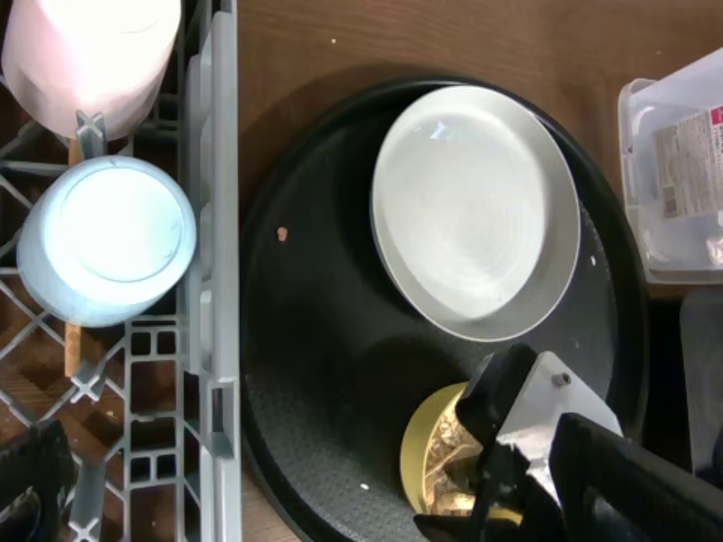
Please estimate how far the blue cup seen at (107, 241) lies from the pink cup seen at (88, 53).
Approximately 7.7 cm.
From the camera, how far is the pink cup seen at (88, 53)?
Close to 18.3 cm.
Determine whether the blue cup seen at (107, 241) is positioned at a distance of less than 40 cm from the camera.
yep
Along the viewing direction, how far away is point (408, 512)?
Depth: 33.7 cm.
